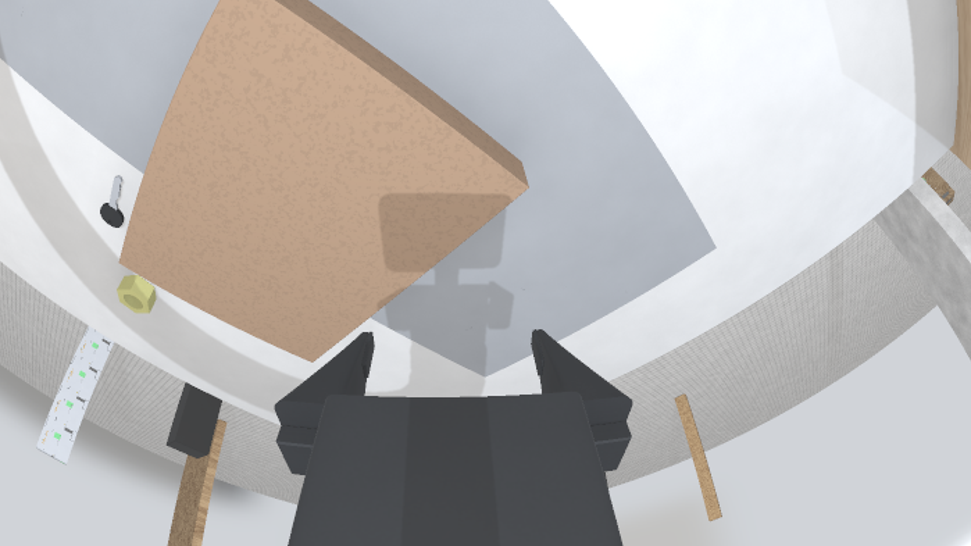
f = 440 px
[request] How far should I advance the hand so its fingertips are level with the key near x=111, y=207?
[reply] 12.8cm
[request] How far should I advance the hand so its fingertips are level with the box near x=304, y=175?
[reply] 9.9cm
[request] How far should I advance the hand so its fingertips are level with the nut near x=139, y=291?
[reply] 14.1cm
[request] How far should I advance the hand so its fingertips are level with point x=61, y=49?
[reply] 9.8cm
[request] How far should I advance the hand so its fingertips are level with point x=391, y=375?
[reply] 19.4cm
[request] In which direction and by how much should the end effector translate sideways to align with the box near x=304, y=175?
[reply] 7.6cm to the left
